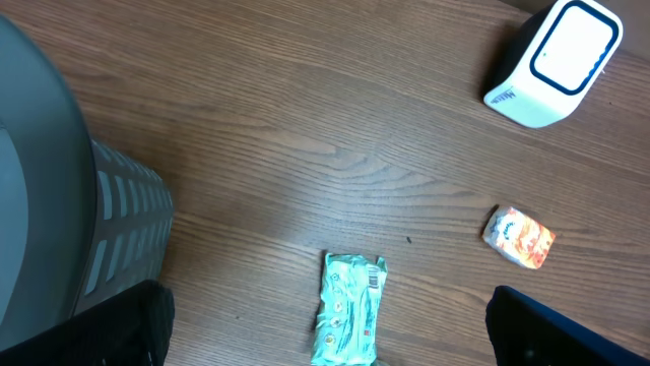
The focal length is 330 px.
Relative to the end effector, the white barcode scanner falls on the right.
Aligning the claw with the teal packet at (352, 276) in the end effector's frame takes 1 inch right and 7 inches down.
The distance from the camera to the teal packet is 15 inches.
